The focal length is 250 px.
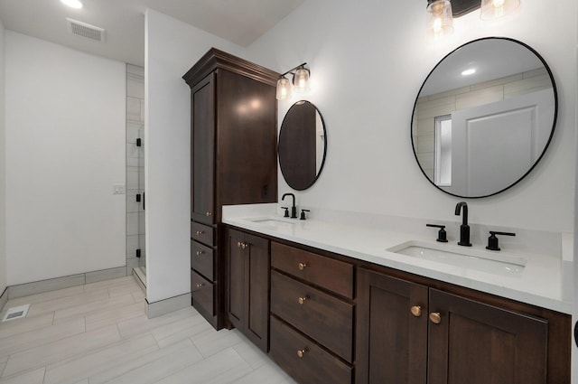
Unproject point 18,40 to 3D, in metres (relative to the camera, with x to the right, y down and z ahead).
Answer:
(-2.78, -1.56, 2.57)

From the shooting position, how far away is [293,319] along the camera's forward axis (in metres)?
1.42

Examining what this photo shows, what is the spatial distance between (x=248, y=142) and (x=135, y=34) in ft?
5.72

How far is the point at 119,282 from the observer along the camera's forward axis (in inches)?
120

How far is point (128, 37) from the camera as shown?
2639mm

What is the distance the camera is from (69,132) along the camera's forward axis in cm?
286

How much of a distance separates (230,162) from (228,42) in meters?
1.57

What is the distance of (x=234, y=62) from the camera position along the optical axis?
2084 mm

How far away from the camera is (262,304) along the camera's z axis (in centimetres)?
163

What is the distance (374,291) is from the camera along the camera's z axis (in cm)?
104

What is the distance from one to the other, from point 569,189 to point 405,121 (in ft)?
2.65

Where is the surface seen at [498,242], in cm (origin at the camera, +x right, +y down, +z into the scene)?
(98, 24, 117)

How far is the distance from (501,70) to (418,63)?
0.43 meters

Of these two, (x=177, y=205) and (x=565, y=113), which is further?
(x=177, y=205)

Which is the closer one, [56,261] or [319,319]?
[319,319]

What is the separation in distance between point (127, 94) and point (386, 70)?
3179mm

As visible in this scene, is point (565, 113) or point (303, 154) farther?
point (303, 154)

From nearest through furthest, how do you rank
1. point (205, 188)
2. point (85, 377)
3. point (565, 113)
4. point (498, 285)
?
point (498, 285) → point (565, 113) → point (85, 377) → point (205, 188)

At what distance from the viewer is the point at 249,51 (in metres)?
2.88

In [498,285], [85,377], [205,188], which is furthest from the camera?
[205,188]

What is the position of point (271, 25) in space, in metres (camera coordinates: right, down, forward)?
(-0.18, -1.67, 2.51)

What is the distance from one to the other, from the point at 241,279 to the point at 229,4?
2.33 meters

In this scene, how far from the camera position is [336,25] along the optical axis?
193 centimetres
